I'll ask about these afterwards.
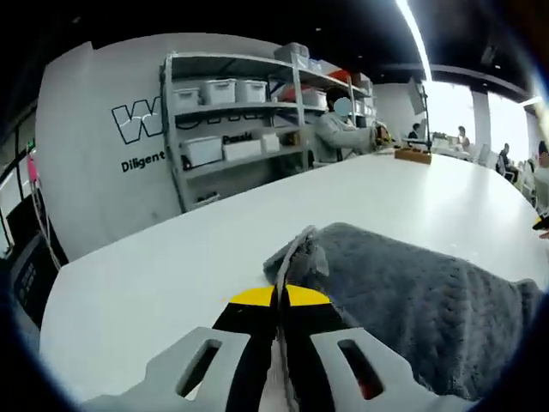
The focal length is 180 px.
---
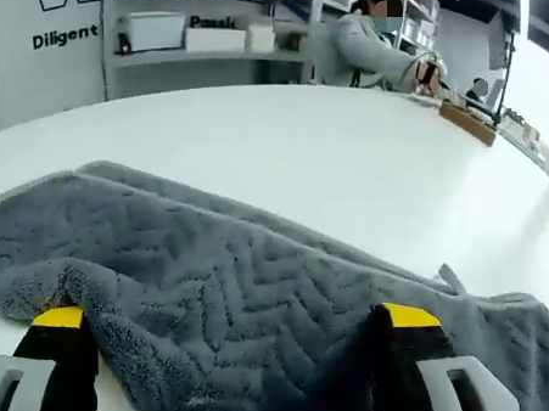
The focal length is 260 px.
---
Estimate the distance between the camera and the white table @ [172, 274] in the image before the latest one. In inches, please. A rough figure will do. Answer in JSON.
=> {"value_in": 9}
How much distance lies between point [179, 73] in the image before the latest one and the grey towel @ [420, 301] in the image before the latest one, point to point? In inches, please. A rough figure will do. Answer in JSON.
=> {"value_in": 91}
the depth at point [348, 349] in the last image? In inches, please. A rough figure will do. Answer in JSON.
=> {"value_in": 4}
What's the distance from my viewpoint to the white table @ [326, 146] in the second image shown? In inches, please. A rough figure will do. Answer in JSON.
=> {"value_in": 13}
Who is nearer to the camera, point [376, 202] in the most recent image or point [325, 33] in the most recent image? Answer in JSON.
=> {"value": "point [376, 202] in the most recent image"}
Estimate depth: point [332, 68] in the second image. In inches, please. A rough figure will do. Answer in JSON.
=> {"value_in": 43}
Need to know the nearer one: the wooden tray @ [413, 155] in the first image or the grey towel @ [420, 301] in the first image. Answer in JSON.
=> {"value": "grey towel"}
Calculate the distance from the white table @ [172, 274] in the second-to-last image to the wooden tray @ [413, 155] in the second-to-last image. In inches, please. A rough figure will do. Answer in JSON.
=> {"value_in": 50}
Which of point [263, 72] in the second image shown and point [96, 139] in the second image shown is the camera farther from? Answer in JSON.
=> {"value": "point [263, 72] in the second image shown"}
